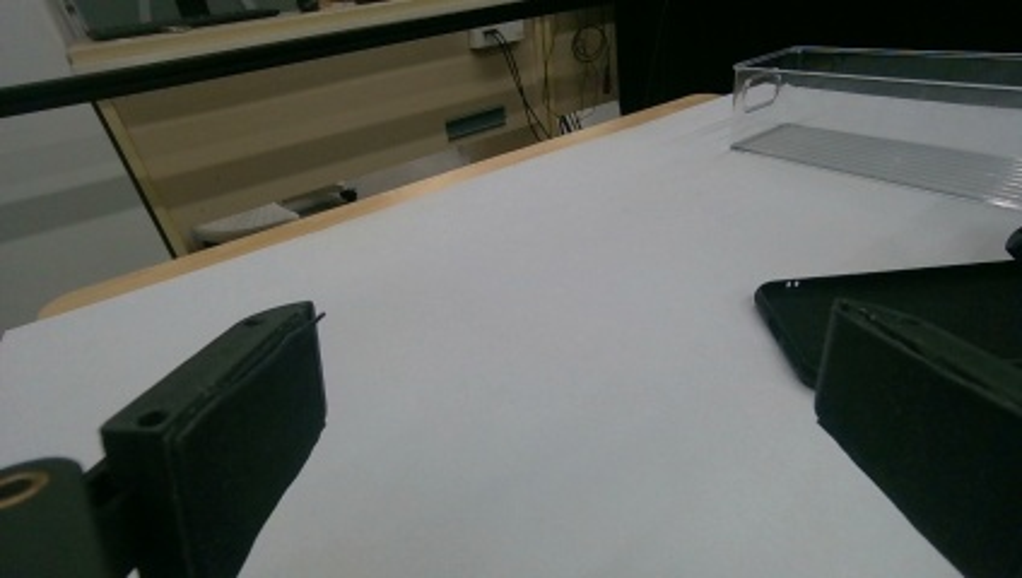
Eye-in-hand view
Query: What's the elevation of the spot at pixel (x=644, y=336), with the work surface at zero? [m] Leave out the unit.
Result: 0.000
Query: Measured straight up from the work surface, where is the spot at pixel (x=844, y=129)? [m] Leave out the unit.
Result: 0.036
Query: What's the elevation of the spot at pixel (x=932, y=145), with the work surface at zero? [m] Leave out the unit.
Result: 0.033
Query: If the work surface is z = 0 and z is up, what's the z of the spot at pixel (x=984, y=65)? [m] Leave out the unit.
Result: 0.069
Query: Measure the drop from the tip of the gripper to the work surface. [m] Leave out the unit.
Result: 0.098
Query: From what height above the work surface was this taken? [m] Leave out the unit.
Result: 0.164
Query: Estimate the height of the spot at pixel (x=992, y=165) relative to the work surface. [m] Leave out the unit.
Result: 0.026
